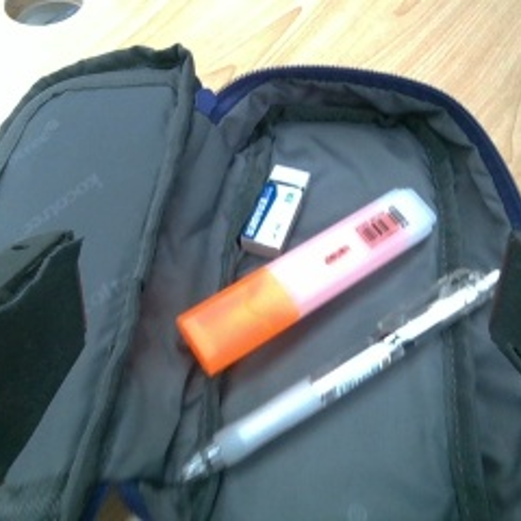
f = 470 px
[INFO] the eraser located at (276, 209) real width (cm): 1.7
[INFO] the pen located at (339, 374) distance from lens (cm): 16.9
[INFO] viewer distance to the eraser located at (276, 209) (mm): 206
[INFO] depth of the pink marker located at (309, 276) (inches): 7.1
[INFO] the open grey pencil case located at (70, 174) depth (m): 0.199
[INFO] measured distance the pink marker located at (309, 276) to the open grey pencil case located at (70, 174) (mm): 109
